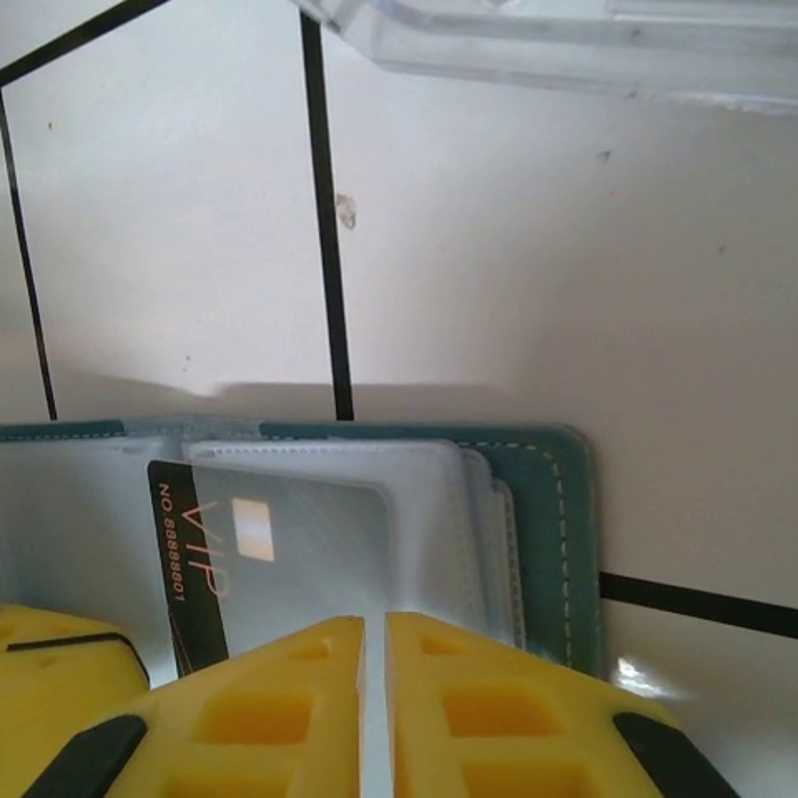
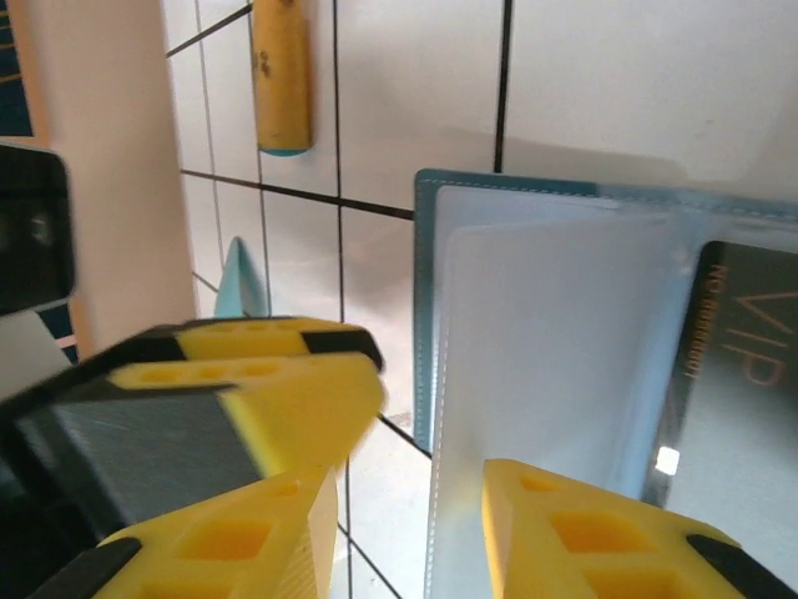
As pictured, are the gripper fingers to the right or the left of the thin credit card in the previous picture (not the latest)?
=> Right.
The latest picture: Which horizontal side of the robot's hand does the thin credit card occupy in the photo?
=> Right.
